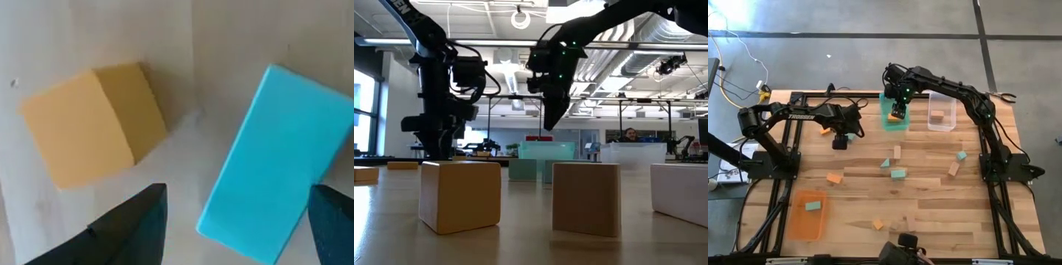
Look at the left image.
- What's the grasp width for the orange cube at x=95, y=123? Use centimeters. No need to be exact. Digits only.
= 4
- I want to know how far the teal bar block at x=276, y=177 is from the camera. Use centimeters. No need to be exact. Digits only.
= 11
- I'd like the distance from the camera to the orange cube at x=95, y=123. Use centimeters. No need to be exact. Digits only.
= 10
